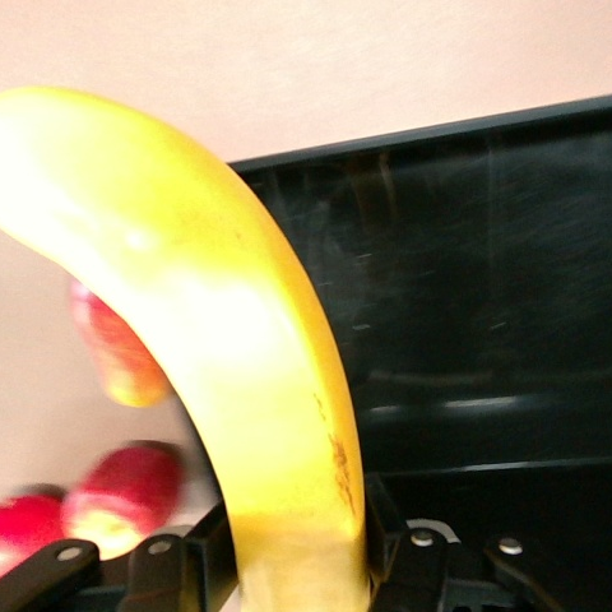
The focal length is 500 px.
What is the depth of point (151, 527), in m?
0.318
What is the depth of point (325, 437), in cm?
10.3
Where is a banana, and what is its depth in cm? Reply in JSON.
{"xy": [226, 357], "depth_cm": 9.4}
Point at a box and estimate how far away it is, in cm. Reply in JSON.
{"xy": [543, 295], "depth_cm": 28.7}
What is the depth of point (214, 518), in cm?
12.7
